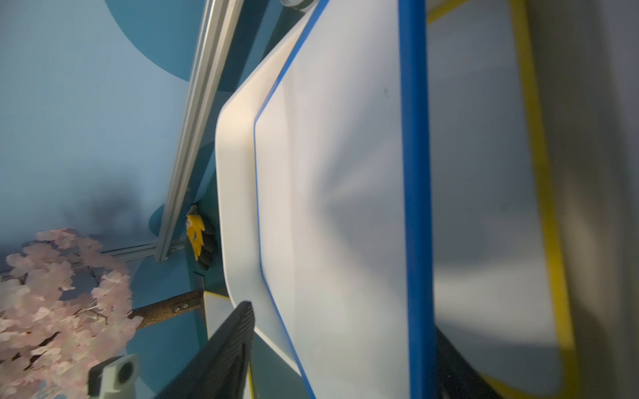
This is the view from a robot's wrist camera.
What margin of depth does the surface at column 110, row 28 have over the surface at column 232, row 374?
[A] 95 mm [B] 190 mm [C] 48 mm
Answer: B
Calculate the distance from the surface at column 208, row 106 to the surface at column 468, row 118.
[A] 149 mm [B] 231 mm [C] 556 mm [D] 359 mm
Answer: D
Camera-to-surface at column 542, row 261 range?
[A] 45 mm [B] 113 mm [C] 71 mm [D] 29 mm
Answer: B
